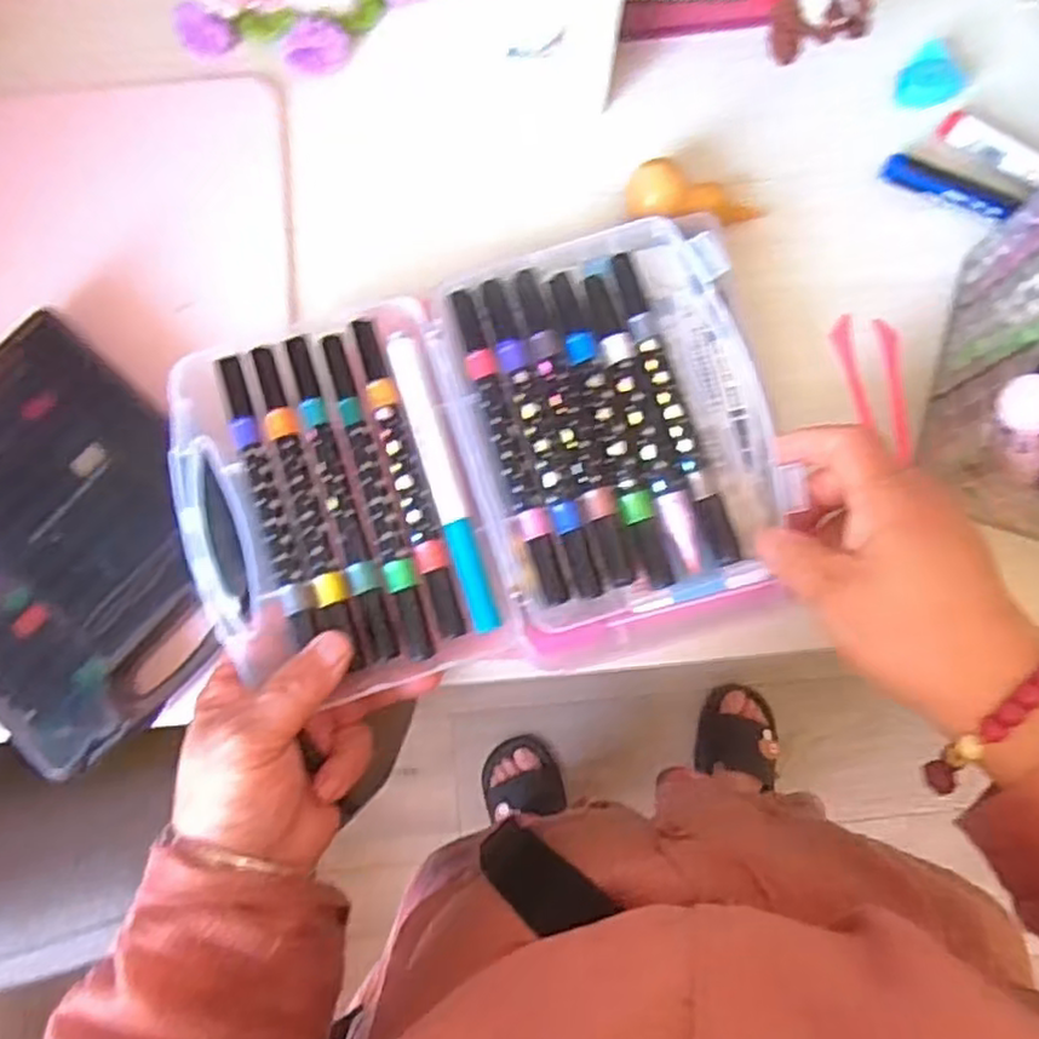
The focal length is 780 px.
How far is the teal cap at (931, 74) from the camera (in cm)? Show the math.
Endpoints: (894, 101), (959, 57)
Actual span ~ 4.1 cm
Span in the image = sqrt((959 - 894)**2 + (101 - 57)**2) = 78 px
Distance = focal length * actual span / span in the image = 780 * 4.1 / 78 = 41.0 cm
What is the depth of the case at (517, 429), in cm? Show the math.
Endpoints: (191, 574), (767, 397)
Actual span ~ 26.9 cm
Span in the image = sqrt((767 - 191)**2 + (574 - 397)**2) = 603 px
Distance = focal length * actual span / span in the image = 780 * 26.9 / 603 = 34.8 cm
